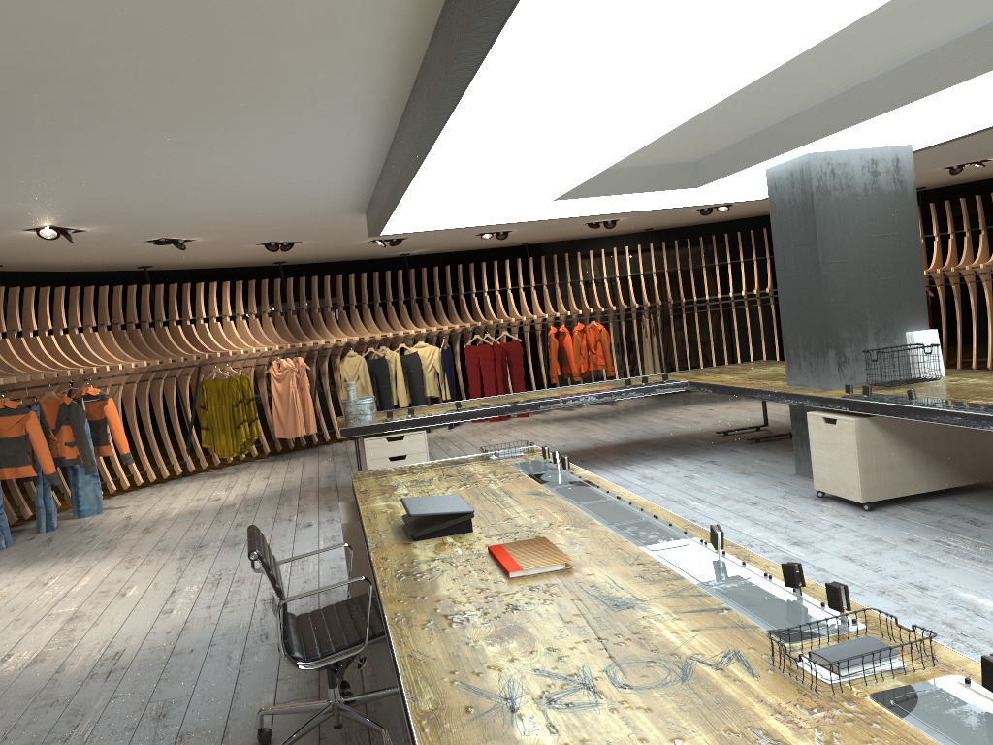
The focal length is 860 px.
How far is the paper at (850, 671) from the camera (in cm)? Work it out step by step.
Endpoints: (797, 665), (902, 667)
Real size ≈ 22.6 cm
Size in pixels = √((902 - 797)² + (667 - 665)²) = 105 px
Depth = focal length · real size / size in pixels = 860 · 22.6 / 105 = 185.1 cm
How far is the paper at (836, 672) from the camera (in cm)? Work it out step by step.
Endpoints: (800, 663), (878, 669)
Real size ≈ 16.8 cm
Size in pixels = √((878 - 800)² + (669 - 663)²) = 78 px
Depth = focal length · real size / size in pixels = 860 · 16.8 / 78 = 185.2 cm
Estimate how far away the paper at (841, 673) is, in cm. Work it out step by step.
Endpoints: (801, 667), (889, 669)
Real size ≈ 19.0 cm
Size in pixels = √((889 - 801)² + (669 - 667)²) = 88 px
Depth = focal length · real size / size in pixels = 860 · 19.0 / 88 = 185.7 cm
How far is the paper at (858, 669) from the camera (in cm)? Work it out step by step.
Endpoints: (801, 669), (905, 668)
Real size ≈ 22.4 cm
Size in pixels = √((905 - 801)² + (669 - 668)²) = 104 px
Depth = focal length · real size / size in pixels = 860 · 22.4 / 104 = 185.2 cm
